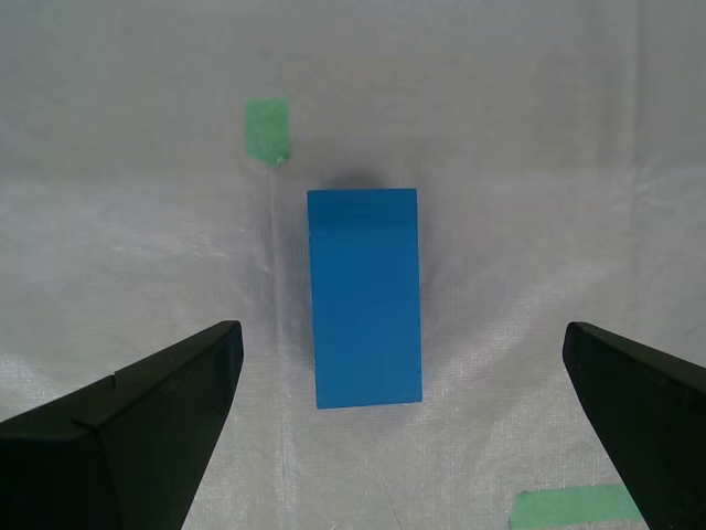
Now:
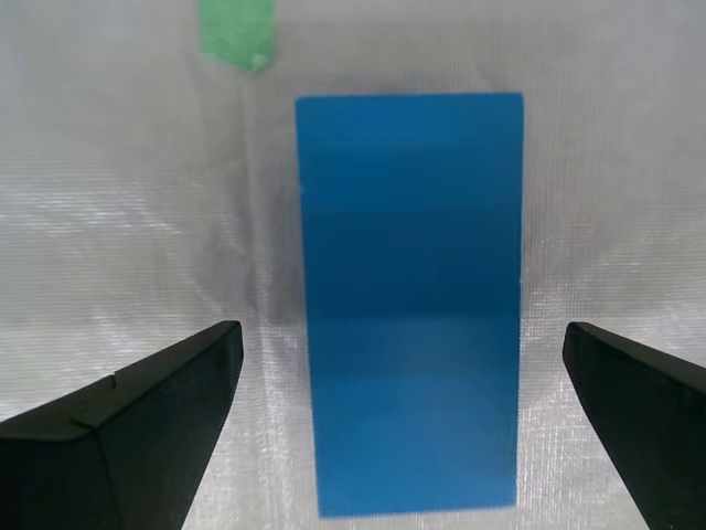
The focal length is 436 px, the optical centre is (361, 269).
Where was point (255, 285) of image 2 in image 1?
[274, 290]
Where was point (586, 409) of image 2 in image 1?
on the gripper
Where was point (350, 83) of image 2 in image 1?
[332, 173]
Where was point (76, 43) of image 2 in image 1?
[174, 149]
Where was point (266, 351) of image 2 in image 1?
[280, 331]
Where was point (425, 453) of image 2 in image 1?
[372, 373]
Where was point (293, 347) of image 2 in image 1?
[297, 328]
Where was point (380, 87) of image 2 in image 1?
[349, 175]
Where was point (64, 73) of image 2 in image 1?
[165, 165]
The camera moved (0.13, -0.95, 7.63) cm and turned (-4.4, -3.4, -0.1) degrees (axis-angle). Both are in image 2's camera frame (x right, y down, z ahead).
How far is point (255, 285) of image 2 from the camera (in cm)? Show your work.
In image 1: (274, 290)
Lens distortion: small
Corrected for the turn = (274, 290) rotated by (4.4, 3.4, 0.1) degrees = (301, 256)
Shift in x = 301 - 255 = 46 px
Pixels from centre = 301 - 361 = -60 px
Depth = (focal length × move right - pixels from centre × move ahead) / shift = (436 × 0.13 - (-60) × 7.63) / 46 = (56.68 - (-457.8)) / 46 = 514.48 / 46 = 11.2 cm
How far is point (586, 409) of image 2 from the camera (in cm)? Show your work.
In image 1: it moves with the camera, so can't triangulate
Depth by eye ≈ 9.7 cm
